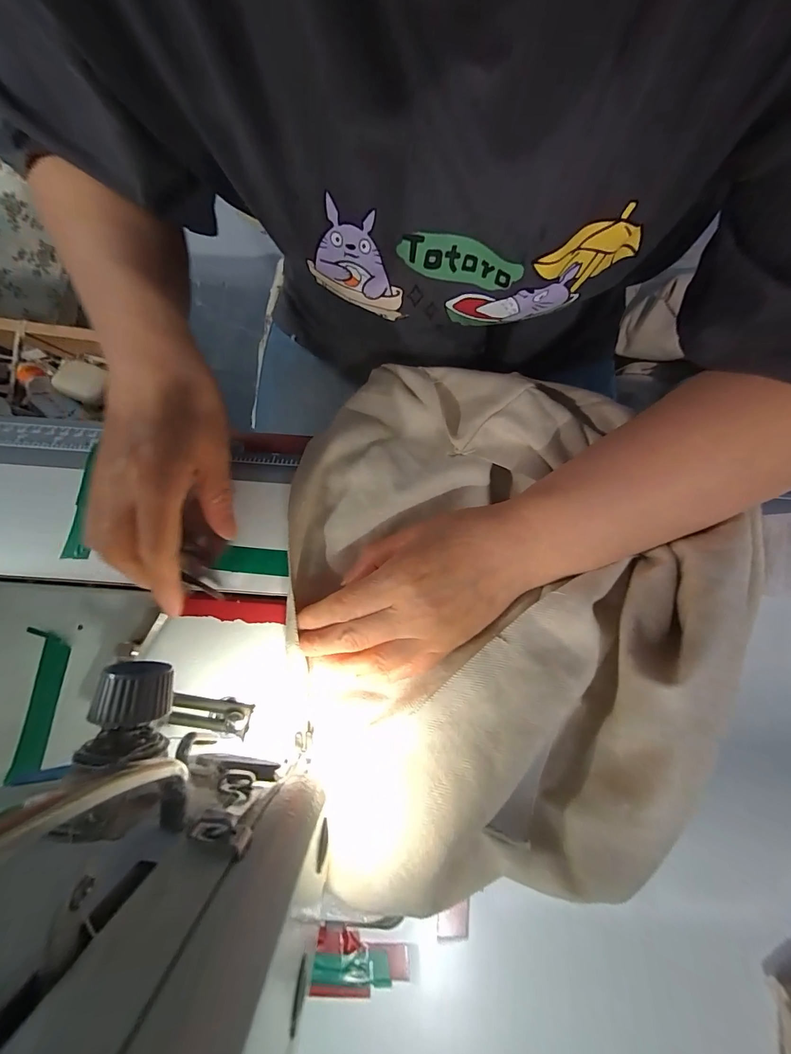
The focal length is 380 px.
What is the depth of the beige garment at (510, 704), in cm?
23.0
